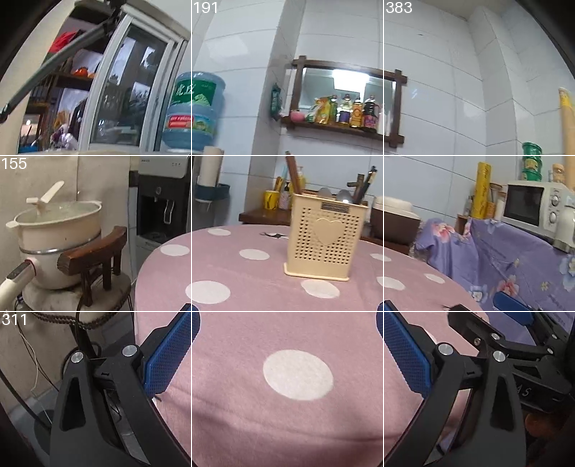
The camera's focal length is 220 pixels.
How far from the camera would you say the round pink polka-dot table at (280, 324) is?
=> 0.271 meters.
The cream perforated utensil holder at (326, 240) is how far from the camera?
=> 0.405 meters.
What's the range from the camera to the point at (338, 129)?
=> 1.175 meters.
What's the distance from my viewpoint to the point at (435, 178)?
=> 1.151 meters.
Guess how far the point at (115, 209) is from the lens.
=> 0.765 meters.
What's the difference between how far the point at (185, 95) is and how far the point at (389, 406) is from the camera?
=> 0.589 meters.
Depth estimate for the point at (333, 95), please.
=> 1.181 meters.
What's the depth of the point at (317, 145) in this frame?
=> 1.286 meters.
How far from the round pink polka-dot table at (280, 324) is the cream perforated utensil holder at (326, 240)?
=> 0.190 meters.
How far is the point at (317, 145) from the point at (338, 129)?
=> 0.174 meters.
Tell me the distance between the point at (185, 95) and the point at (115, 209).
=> 0.595 meters.
